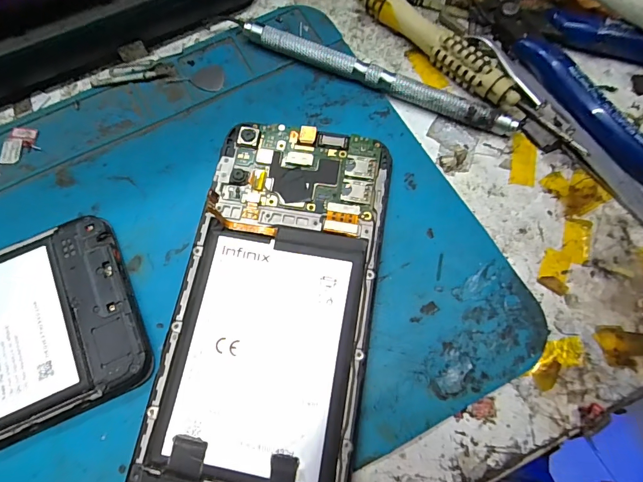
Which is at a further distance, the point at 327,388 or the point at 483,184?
the point at 483,184

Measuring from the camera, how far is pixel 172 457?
12.0cm

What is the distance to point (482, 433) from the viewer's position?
133mm

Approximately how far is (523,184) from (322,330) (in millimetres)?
106

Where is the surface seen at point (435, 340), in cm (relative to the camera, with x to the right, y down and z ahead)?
(4.2, 3.7, 14.3)

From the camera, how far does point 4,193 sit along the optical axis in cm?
16.2

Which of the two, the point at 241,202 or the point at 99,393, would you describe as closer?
the point at 99,393

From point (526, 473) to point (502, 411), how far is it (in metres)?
0.351

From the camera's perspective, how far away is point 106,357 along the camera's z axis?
13.0 centimetres

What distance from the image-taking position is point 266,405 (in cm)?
12.6

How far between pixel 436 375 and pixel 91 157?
171 millimetres

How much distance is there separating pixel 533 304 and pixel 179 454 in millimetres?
137

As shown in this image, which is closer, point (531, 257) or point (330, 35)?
point (531, 257)

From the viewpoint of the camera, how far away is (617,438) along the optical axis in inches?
36.25

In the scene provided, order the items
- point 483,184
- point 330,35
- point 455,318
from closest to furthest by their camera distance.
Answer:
point 455,318 < point 483,184 < point 330,35

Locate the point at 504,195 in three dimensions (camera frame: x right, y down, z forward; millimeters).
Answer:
(76, -19, 167)

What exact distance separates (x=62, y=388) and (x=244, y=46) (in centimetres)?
16.8

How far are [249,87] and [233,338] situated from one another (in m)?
0.119

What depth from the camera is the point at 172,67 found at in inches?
7.29

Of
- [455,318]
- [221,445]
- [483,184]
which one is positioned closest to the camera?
[221,445]

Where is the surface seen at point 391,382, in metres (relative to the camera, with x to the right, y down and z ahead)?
(0.025, 0.051, 0.137)

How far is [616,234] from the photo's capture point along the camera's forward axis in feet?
0.528

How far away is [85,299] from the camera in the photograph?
13.7cm
